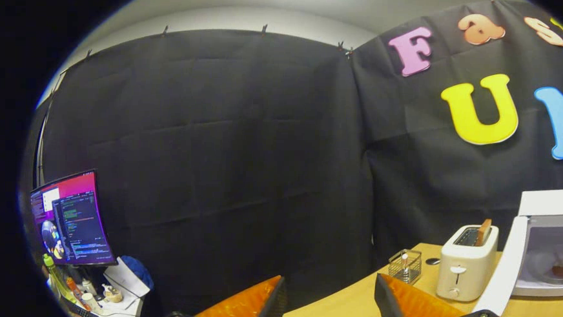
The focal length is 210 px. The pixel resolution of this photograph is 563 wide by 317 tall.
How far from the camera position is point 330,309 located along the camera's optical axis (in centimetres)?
40.0

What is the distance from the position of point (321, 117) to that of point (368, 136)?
0.300 meters

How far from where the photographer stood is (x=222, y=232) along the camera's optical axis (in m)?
0.710

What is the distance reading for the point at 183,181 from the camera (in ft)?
2.323

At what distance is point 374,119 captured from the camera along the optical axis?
1.025m

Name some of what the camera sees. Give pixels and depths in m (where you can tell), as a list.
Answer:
- toaster (467, 262): 0.242 m
- small wire basket (406, 265)
- monitor (73, 218)
- brown slice (483, 230): 0.288 m

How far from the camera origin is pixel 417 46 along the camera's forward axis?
2.534 ft

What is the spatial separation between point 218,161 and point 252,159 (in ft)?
0.425

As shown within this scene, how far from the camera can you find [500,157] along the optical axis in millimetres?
445

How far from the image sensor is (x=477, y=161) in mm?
538

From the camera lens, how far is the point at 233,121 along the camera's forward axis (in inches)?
32.15

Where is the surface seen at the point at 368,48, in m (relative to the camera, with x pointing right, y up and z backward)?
(0.465, 0.813, -1.071)

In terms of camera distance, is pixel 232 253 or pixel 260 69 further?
pixel 260 69

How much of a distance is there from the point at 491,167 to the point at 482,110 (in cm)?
26.1

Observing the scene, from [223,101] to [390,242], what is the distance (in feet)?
3.572

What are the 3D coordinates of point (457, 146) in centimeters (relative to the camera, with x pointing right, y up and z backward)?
(66.9, 8.9, -62.0)

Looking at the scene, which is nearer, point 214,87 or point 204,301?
point 204,301

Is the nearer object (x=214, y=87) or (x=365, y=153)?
(x=214, y=87)
